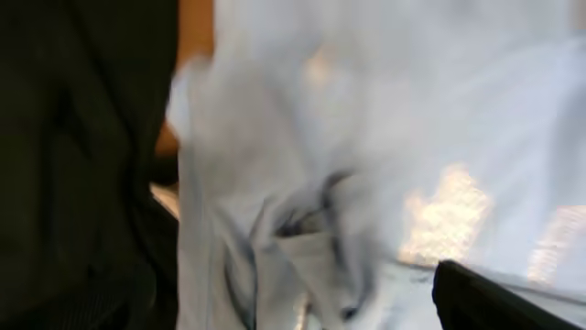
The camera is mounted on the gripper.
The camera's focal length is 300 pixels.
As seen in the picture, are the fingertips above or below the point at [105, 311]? In the picture, the fingertips are above the point at [105, 311].
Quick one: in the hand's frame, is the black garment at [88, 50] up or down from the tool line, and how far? Move 5 cm up.
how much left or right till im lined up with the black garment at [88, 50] Close to 14 cm left.
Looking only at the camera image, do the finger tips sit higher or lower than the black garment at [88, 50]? The finger tips are lower in the camera image.
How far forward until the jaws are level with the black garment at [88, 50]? 14 cm ahead.
